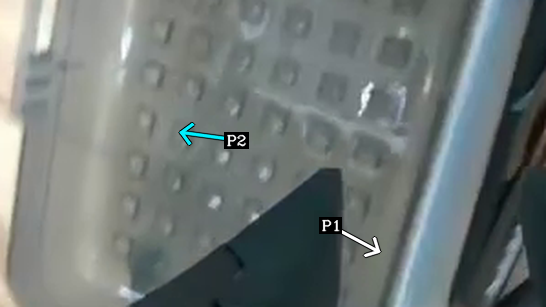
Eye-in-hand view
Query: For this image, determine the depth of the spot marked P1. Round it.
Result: 20 cm
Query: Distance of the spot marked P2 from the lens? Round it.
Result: 24 cm
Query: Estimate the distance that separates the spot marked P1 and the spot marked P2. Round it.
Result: 9 cm
